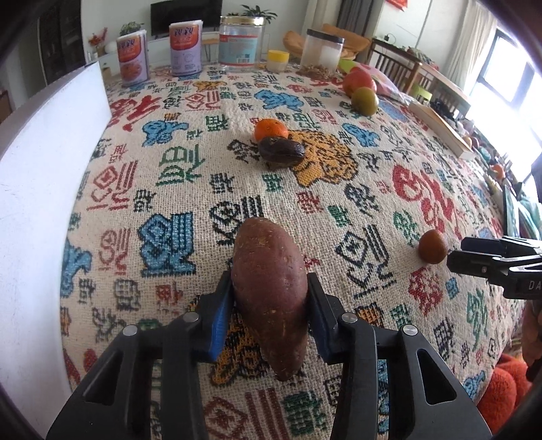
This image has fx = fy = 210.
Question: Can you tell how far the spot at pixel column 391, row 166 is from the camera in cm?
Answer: Approx. 21.9 cm.

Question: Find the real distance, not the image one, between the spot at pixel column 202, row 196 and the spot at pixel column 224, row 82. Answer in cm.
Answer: Approx. 26.1 cm.

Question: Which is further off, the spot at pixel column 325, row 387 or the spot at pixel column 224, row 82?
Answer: The spot at pixel column 224, row 82.

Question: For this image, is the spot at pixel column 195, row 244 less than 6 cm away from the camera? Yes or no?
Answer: No.

